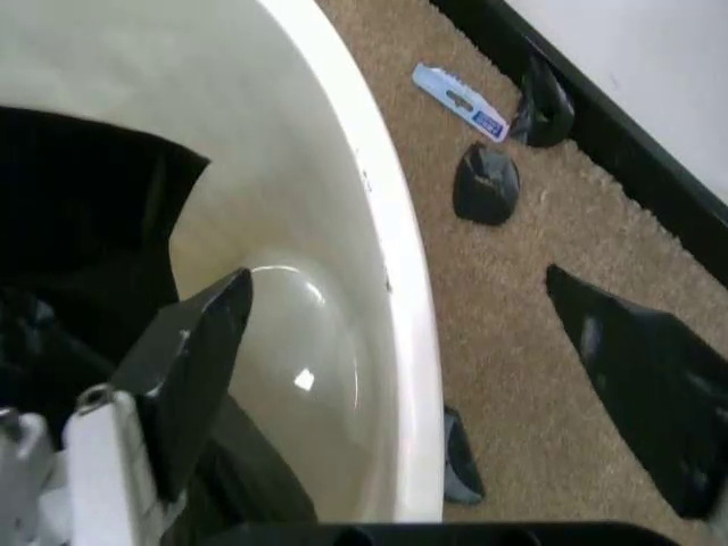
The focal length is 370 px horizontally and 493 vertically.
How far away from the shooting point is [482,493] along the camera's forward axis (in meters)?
0.330

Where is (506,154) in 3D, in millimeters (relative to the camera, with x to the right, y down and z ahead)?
(147, -93, 367)

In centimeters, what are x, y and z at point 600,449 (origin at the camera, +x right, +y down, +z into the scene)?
(21.6, 11.6, 32.9)

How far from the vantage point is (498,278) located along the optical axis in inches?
14.08

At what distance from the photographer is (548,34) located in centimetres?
34.4

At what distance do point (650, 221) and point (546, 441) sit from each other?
188mm

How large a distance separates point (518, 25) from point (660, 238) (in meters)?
0.204

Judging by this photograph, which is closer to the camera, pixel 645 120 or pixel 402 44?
pixel 645 120

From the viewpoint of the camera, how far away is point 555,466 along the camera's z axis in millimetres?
330

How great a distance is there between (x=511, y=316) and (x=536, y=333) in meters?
0.026

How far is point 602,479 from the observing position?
0.325 meters

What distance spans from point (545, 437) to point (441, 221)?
178 mm

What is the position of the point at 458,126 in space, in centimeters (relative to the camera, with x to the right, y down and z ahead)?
(10.2, -11.7, 38.0)

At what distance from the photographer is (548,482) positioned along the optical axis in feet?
1.076

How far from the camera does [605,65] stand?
324 mm

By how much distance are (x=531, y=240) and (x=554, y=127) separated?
0.082 m

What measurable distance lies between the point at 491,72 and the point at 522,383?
9.43 inches

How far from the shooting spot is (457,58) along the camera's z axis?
0.389 meters

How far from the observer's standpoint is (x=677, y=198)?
32.2cm
